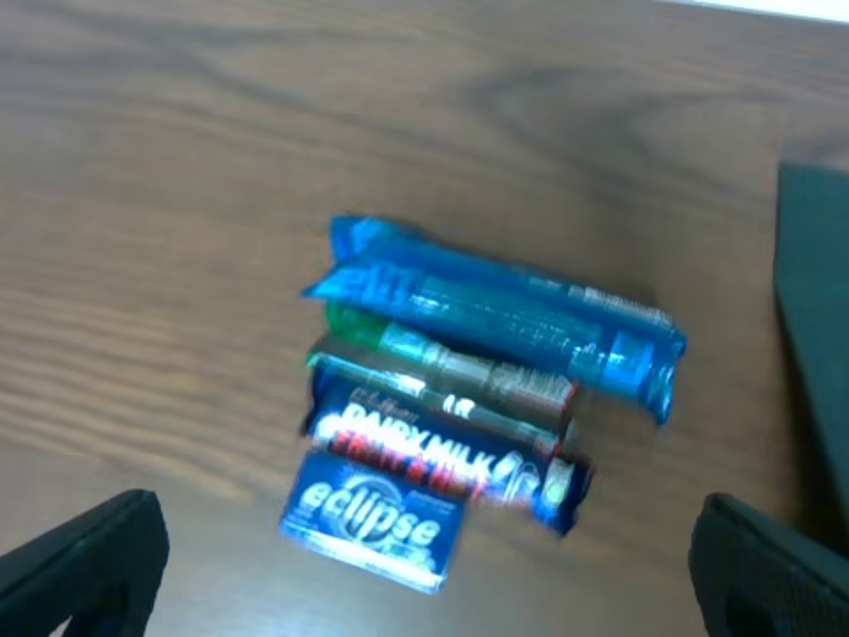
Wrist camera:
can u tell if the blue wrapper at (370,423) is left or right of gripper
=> Going by the photo, left.
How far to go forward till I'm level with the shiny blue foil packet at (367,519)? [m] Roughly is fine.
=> It's 0.12m.
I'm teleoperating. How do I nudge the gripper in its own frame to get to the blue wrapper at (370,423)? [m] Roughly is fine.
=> You'd move 0.02m to the left, 0.09m down and 0.15m forward.
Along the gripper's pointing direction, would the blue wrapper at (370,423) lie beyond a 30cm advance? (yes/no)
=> No
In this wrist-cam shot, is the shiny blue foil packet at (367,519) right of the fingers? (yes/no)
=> No
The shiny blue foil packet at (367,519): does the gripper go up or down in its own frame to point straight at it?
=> It's down.
